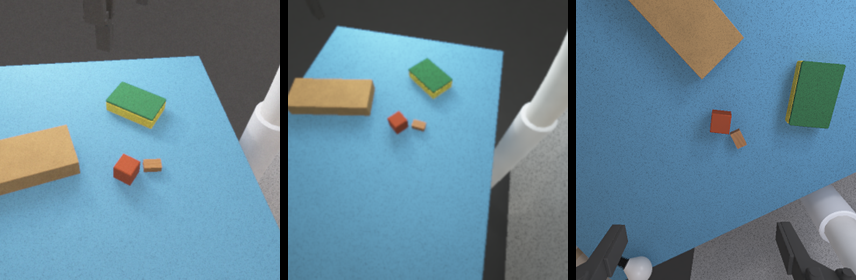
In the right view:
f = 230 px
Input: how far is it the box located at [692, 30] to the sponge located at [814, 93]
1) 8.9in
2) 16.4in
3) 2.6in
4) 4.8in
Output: 1
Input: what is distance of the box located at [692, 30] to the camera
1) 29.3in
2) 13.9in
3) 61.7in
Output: 2
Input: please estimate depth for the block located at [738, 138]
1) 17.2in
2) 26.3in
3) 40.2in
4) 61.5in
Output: 1
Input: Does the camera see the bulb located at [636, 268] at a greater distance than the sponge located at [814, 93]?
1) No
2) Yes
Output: 2
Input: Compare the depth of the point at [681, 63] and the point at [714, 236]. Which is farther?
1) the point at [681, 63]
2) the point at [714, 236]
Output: 2
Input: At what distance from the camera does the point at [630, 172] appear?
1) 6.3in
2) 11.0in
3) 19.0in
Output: 3
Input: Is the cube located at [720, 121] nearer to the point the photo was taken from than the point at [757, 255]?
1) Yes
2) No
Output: 1
